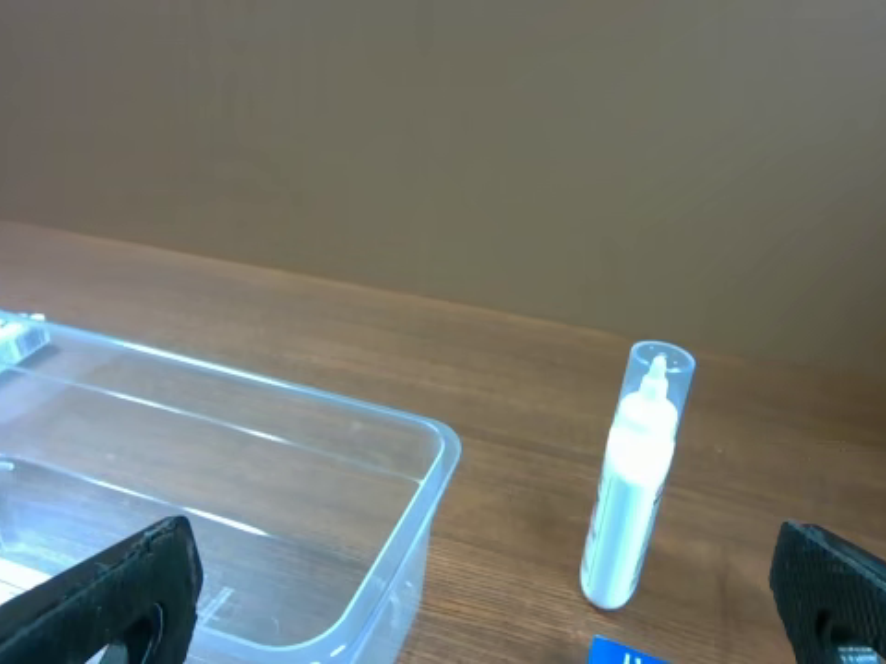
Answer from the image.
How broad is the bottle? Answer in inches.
1.1 inches
